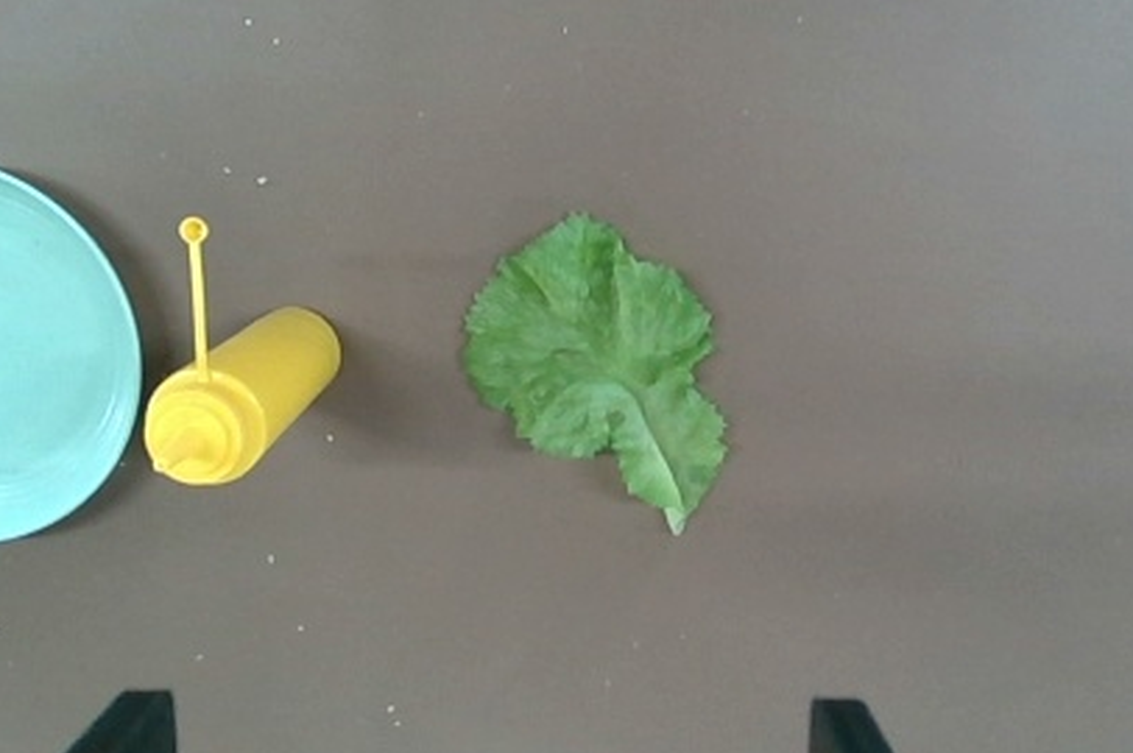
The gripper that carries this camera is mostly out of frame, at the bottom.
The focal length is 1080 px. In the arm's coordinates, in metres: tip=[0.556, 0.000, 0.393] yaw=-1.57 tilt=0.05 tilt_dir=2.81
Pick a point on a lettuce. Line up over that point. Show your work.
Lettuce: pixel (587, 338)
Going straight down, the gripper lands at: (556, 325)
Offset right in the picture ~ 0.015 m
Offset up in the picture ~ -0.008 m
Picture right, in the arm's axes = (cos(yaw), sin(yaw)) = (cos(-1.57), sin(-1.57)) = (0.001, -1.000)
Picture up, in the arm's axes = (-sin(yaw), cos(yaw)) = (1.000, 0.001)
Move = offset right * picture right + offset up * picture up = 0.015 * (0.001, -1.000) + (-0.008) * (1.000, 0.001) = (-0.008, -0.015) m
Target = tip + move = (0.556, 0.000) + (-0.008, -0.015) = (0.548, -0.015) m
Length of the move = sqrt((-0.008)**2 + (-0.015)**2) = 0.017 m
Already lined up (within 0.02 m)? 0.017 < 0.02, so yes
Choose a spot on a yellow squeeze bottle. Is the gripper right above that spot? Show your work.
Yellow squeeze bottle: pixel (221, 408)
Going straight down, the gripper lands at: (556, 325)
Offset right in the picture ~ -0.125 m
Offset up in the picture ~ -0.009 m
Picture right, in the arm's axes = (cos(yaw), sin(yaw)) = (cos(-1.57), sin(-1.57)) = (0.001, -1.000)
Picture up, in the arm's axes = (-sin(yaw), cos(yaw)) = (1.000, 0.001)
Move = offset right * picture right + offset up * picture up = -0.125 * (0.001, -1.000) + (-0.009) * (1.000, 0.001) = (-0.009, 0.125) m
Target = tip + move = (0.556, 0.000) + (-0.009, 0.125) = (0.547, 0.125) m
Length of the move = sqrt((-0.009)**2 + 0.125**2) = 0.125 m
Lined up (within 0.02 m)? 0.125 >= 0.02, so no
